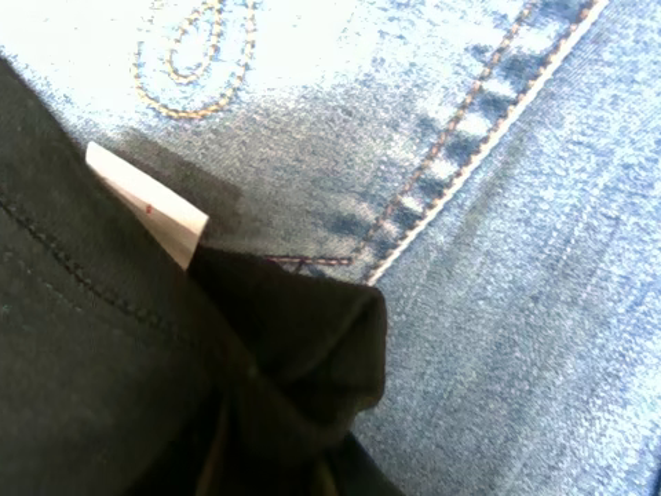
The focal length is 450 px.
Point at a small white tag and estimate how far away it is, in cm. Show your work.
Location: (174, 219)
Edges: (89, 166), (197, 243)
Size in pixels = sqrt((197 - 89)^2 + (243 - 166)^2) = 133 px
Actual size ≈ 2.7 cm
Distance from the camera = focal length * actual size / size in pixels = 450 * 2.7 / 133 = 9.1 cm
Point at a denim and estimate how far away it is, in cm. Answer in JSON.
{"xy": [544, 284], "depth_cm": 8.7}
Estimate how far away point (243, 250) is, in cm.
9.3
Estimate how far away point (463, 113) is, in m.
0.086
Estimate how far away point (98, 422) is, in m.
0.092
